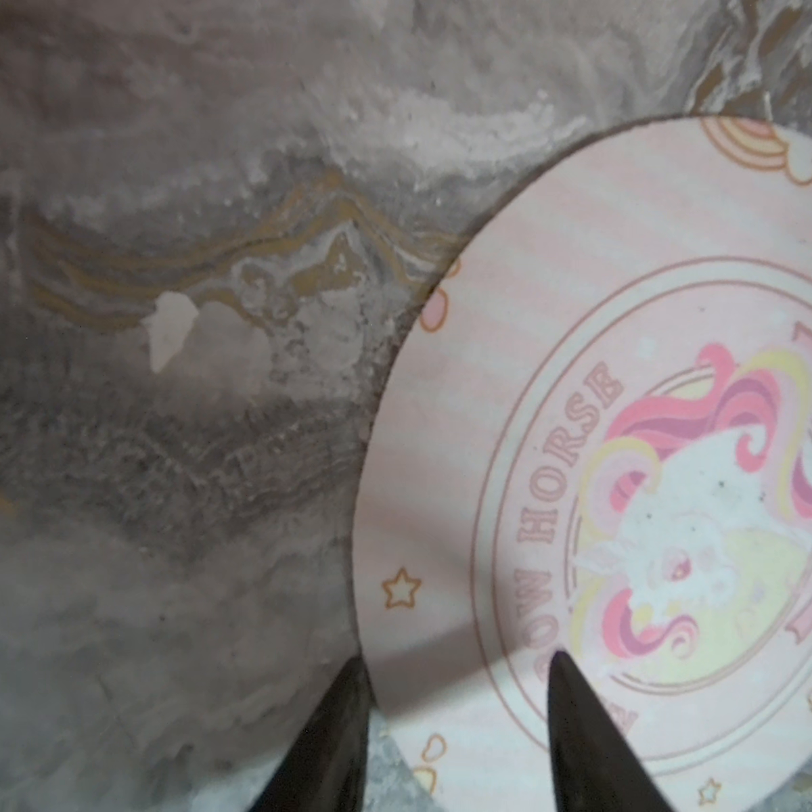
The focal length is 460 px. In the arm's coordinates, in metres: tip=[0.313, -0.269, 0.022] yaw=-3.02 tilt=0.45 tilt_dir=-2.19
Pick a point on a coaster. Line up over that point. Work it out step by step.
Coaster: pixel (666, 492)
Where the gripper would land: (458, 660)
Offset right in the image ≈ 0.049 m
Offset up in the image ≈ 0.030 m
Image right, in the arm's axes = (cos(yaw), sin(yaw)) = (cos(-3.02), sin(-3.02)) = (-0.993, -0.121)
Image up, in the arm's axes = (-sin(yaw), cos(yaw)) = (0.121, -0.993)
Move = offset right × image right + offset up × image up = 0.049 × (-0.993, -0.121) + 0.030 × (0.121, -0.993) = (-0.045, -0.036) m
Target = tip + move = (0.313, -0.269) + (-0.045, -0.036) = (0.268, -0.305) m
Distance to move = √((-0.045)² + (-0.036)²) = 0.058 m
Lined up already (within 0.02 m)? 0.058 ≥ 0.02, so no
